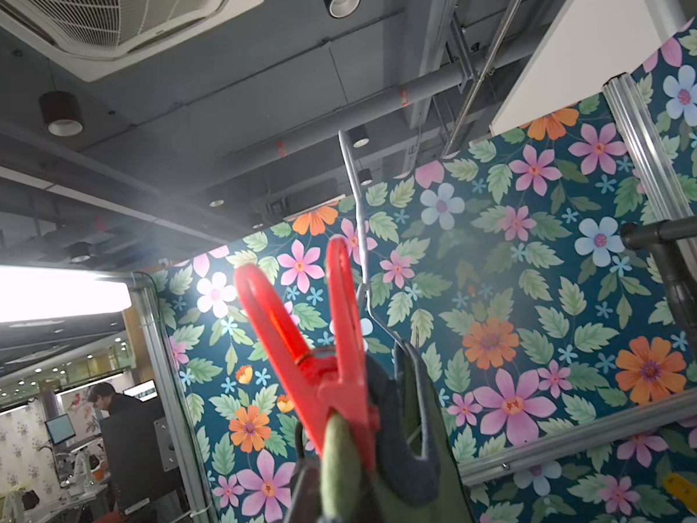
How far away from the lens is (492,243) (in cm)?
77.2

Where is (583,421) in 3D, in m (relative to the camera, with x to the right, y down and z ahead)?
(0.428, 0.274, 0.740)

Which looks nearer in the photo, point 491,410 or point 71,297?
point 71,297

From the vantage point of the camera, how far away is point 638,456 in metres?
0.732

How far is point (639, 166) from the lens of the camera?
2.444ft

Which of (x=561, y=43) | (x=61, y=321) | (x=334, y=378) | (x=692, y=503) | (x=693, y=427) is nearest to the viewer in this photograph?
(x=334, y=378)

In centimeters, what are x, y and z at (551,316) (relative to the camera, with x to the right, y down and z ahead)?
(37.8, 9.6, 75.5)

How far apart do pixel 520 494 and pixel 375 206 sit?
57.8cm

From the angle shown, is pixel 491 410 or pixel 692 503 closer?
pixel 692 503

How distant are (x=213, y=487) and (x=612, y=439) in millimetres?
756

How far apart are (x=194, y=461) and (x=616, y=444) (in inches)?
31.58

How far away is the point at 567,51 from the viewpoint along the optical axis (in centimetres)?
98.8

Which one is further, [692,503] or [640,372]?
[640,372]

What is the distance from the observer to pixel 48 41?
146.8cm

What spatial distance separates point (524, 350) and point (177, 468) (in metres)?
0.817

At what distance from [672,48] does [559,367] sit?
0.514 m

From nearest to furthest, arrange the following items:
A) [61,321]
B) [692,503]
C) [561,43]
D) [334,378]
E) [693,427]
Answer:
[334,378] → [692,503] → [61,321] → [693,427] → [561,43]

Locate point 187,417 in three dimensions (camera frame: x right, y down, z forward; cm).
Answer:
(-34.1, 30.9, 80.1)

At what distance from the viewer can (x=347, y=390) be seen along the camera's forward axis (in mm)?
86

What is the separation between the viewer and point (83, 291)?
60.3cm

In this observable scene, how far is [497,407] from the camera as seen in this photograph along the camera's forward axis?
2.473 feet

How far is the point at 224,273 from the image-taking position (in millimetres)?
812

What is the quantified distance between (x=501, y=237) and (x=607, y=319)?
0.232 metres
